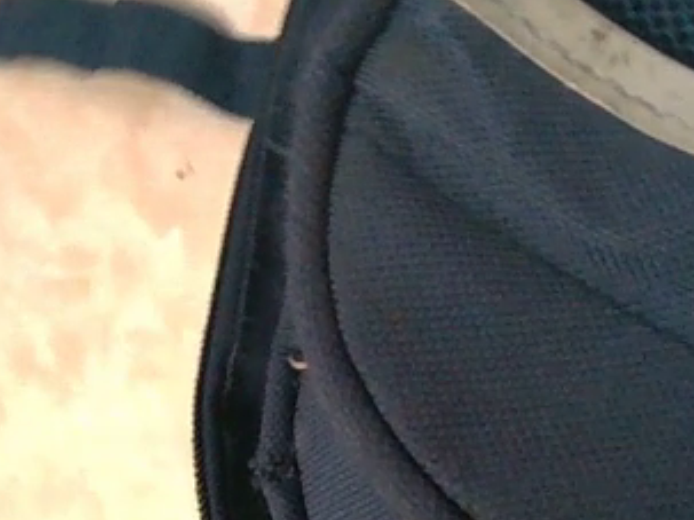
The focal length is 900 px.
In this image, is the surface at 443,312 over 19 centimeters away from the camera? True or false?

false

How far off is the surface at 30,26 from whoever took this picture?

~29 centimeters

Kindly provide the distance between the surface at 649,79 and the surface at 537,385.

~4 centimeters

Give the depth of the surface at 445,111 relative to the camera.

~11 centimeters

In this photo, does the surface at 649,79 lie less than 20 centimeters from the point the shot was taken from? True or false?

true

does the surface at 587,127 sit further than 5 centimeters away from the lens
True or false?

true

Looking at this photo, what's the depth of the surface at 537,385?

~10 centimeters

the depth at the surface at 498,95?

~11 centimeters

